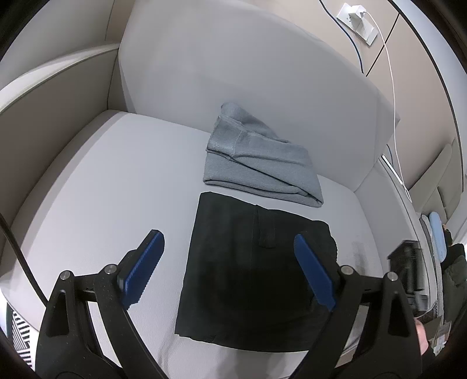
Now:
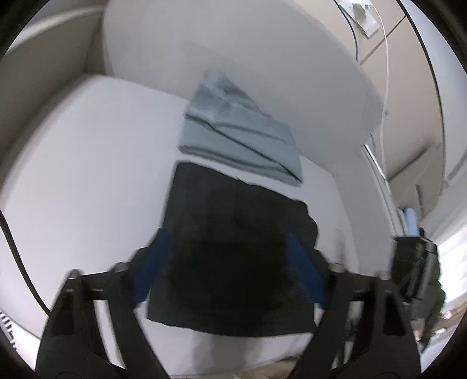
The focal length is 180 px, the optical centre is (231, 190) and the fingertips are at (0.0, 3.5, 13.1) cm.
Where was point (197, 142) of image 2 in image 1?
[220, 174]
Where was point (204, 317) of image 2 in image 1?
[228, 332]
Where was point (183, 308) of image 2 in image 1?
[208, 324]
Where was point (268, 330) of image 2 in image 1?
[291, 345]
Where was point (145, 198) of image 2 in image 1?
[174, 227]
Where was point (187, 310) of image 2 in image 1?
[212, 326]
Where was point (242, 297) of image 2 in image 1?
[265, 313]
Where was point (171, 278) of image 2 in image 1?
[199, 297]
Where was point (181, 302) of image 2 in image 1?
[208, 319]
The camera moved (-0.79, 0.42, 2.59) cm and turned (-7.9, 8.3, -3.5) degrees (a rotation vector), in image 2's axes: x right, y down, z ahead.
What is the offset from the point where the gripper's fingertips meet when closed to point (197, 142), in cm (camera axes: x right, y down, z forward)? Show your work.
Match in image 1: (220, 174)
Lens distortion: small
With the camera's turn undone = (220, 174) rotated by (7.9, -8.3, 3.5) degrees = (195, 146)
Parallax in y = 146 − 142 = 4 px, too small to triangulate
Depth by eye ≈ 32.7 cm
Right of the camera ≈ -6.5 cm
Down from the camera ≈ -9.2 cm
Offset = (right, down, depth) − fingertips = (-6.5, -9.2, 32.7) − (0.0, 3.5, 13.1) = (-6.5, -12.7, 19.6) cm
Between the fingers? no
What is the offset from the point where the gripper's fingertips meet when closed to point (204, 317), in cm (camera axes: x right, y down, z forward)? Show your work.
Match in image 1: (228, 332)
Lens distortion: too large to triangulate
Depth by eye ≈ 17.3 cm
Right of the camera ≈ -3.3 cm
Down from the camera ≈ 15.1 cm
Offset = (right, down, depth) − fingertips = (-3.3, 15.1, 17.3) − (0.0, 3.5, 13.1) = (-3.3, 11.6, 4.2) cm
Between the fingers? no
